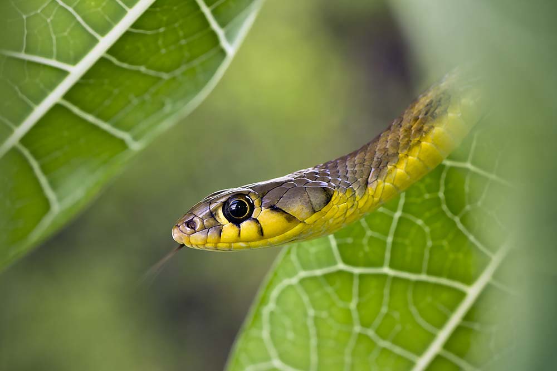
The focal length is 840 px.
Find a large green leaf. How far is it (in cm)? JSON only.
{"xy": [396, 282], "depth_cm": 13.5}
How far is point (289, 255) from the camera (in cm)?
13.9
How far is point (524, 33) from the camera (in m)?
0.065
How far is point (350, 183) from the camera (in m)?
0.147
